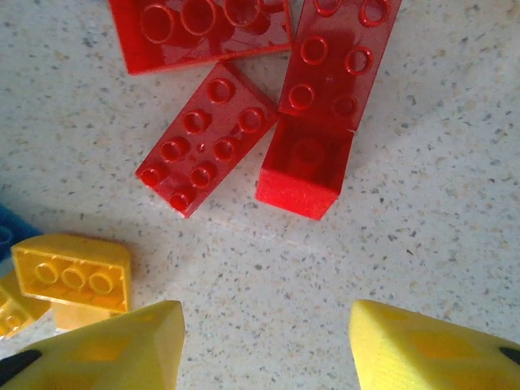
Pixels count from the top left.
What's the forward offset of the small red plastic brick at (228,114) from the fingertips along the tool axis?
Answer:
6.0 centimeters.
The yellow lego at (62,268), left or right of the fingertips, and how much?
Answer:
10.9 centimeters left.
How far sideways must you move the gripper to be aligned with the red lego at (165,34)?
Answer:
3.7 centimeters left.
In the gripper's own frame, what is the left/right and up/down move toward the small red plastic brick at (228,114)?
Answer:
1.5 centimeters left and 4.6 centimeters up.
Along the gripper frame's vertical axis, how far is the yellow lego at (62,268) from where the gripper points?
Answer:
3.7 centimeters down.
